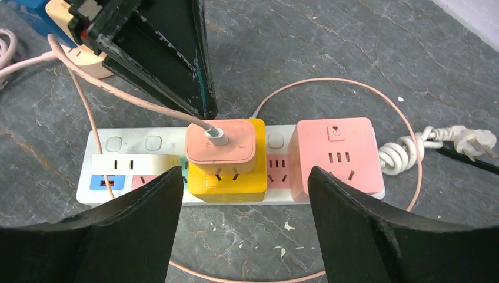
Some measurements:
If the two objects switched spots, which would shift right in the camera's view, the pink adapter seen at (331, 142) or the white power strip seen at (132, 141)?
the white power strip

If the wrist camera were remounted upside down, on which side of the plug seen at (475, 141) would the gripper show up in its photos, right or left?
right

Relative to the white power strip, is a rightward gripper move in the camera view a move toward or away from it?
away from

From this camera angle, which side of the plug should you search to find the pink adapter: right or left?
left

